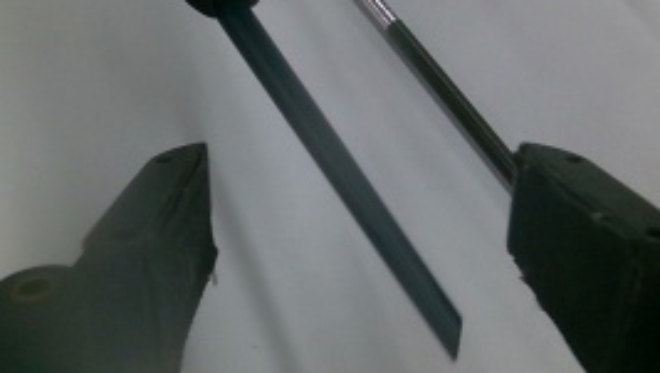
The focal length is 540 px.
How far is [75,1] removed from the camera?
0.718ft

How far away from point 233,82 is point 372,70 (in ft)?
0.18

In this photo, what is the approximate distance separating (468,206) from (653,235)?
0.396 ft

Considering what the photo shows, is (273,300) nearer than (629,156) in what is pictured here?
Yes

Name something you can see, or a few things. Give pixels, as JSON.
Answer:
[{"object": "dark teal brush handle", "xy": [347, 159]}]

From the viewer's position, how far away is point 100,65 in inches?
8.13

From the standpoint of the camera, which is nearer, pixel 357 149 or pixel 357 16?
pixel 357 149

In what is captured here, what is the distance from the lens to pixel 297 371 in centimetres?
16.6

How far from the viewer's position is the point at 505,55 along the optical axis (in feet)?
0.70

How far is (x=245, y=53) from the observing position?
11.6cm

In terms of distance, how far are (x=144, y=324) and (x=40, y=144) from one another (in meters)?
0.15

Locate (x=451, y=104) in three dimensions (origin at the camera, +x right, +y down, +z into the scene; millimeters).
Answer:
(45, -30, 200)

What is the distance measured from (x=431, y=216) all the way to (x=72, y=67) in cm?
14.9

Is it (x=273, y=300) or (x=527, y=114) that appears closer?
(x=273, y=300)

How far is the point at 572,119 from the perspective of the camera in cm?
20.4

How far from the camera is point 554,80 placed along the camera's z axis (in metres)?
0.21

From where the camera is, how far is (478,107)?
0.20m

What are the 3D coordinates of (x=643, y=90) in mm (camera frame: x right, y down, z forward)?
(122, -38, 210)
